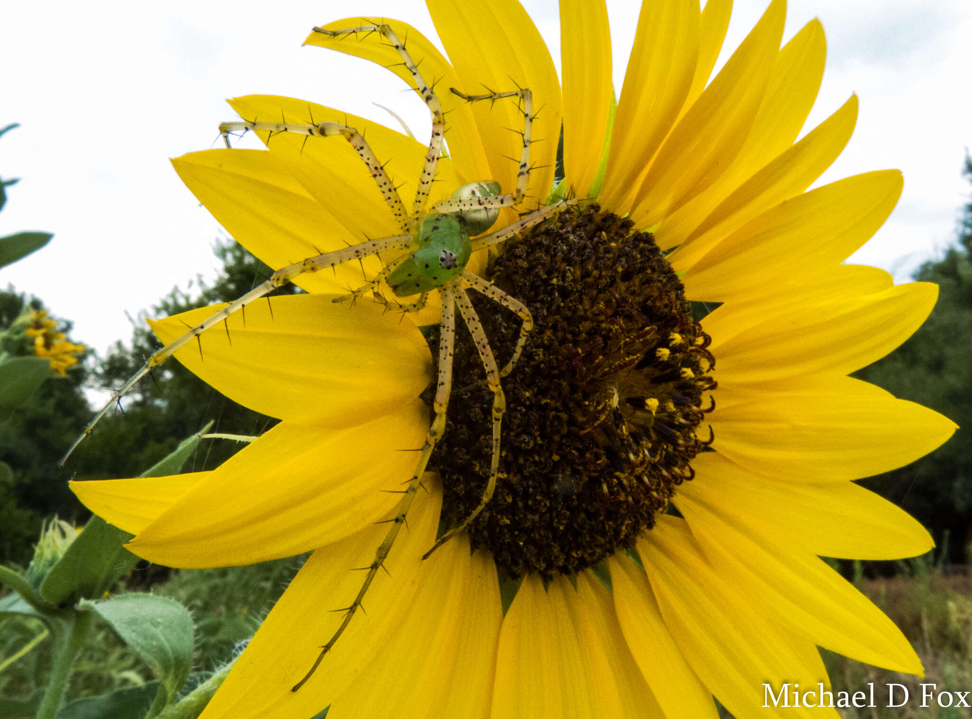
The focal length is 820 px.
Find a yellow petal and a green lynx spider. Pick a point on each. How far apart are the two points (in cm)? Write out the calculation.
Yellow petal: pixel (290, 494), depth ≈ 6.2 cm
Green lynx spider: pixel (407, 277), depth ≈ 7.6 cm
Difference across the image ≈ 1.9 cm
Depth difference = 7.6 − 6.2 = 1.4 cm
Total distance = √(difference across the image² + depth difference²) = √(1.9² + 1.4²) = 2.4 cm
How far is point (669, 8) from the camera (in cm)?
7.7
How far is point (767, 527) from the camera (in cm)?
9.1
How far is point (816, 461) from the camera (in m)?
0.09
